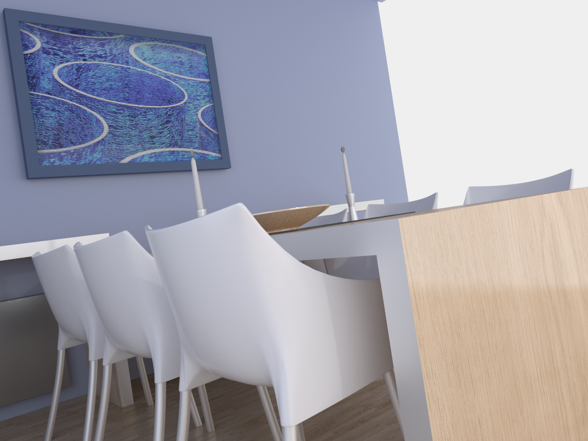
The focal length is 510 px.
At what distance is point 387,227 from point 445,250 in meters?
0.15

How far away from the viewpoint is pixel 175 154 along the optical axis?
320cm

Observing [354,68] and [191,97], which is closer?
[191,97]

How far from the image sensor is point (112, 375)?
8.20 ft

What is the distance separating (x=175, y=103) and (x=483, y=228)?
2.52 meters

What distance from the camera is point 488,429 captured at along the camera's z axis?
3.54 ft

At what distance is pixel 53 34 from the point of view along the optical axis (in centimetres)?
281

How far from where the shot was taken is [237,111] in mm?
3616

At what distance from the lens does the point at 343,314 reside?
1065 millimetres

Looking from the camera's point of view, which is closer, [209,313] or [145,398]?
[209,313]

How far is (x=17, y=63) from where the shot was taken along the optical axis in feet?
8.78

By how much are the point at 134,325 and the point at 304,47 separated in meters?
3.18

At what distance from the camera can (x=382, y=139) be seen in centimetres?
458

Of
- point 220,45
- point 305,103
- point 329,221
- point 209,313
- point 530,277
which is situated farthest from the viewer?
point 305,103

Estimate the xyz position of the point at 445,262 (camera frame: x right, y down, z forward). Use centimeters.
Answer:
(31, 9, 105)

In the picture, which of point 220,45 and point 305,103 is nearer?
point 220,45

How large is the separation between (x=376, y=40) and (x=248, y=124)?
1.77m

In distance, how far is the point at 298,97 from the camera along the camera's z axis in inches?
157

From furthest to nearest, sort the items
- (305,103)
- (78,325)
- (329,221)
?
1. (305,103)
2. (329,221)
3. (78,325)

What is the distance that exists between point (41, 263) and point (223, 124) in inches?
70.5

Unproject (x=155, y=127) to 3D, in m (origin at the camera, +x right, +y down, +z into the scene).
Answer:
(-0.85, -0.57, 3.13)

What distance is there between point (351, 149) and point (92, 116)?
2.17m

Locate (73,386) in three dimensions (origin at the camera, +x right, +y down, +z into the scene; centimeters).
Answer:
(-119, 89, 275)
